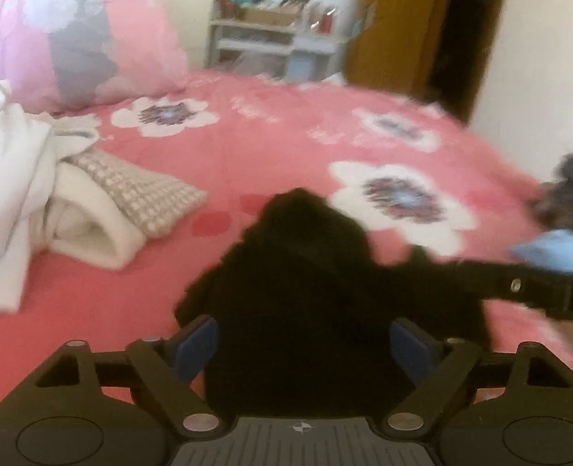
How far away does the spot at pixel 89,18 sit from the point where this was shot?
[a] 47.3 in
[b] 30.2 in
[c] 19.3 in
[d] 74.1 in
c

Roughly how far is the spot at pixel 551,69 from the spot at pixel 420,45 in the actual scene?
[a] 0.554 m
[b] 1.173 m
b

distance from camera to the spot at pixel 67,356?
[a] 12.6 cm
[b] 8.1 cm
b

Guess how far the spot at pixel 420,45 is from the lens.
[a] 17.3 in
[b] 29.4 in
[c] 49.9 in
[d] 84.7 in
d

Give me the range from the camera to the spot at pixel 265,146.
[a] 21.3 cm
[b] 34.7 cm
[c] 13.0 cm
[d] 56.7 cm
d

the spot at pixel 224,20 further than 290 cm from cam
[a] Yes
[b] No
b

